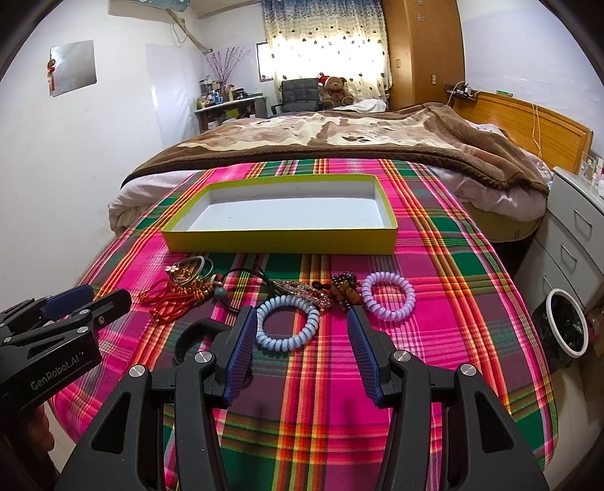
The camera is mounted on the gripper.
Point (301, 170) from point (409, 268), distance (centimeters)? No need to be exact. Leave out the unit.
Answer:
32
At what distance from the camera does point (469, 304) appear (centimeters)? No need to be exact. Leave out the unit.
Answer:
17
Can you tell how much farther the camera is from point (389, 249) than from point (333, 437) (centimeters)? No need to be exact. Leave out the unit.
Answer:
12
